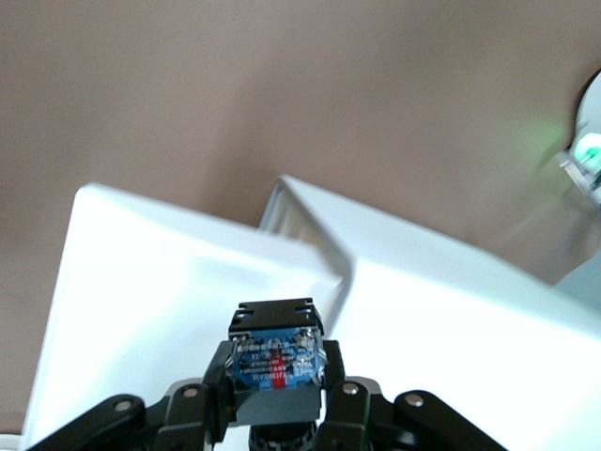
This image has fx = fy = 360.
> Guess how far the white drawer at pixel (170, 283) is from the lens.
0.22 m
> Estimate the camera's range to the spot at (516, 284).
0.41 m
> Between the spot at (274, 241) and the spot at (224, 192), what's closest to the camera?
the spot at (274, 241)
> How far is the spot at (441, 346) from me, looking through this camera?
0.25 m
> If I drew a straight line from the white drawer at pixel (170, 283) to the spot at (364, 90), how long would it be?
0.35 m
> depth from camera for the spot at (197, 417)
0.10 m
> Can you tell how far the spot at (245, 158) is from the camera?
0.45 m
